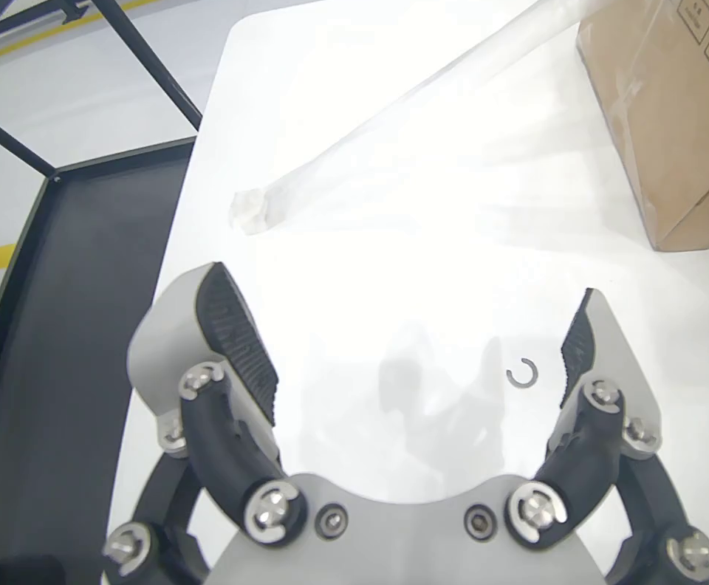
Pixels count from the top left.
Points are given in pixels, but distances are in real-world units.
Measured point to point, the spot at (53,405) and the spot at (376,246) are 54.4 centimeters apart.
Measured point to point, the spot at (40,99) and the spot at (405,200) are 226.0 centimeters apart.
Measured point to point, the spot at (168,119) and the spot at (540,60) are 152.1 centimeters apart.
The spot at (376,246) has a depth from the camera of 26.9 centimeters.
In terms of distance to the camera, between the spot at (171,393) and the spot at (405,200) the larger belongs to the spot at (405,200).
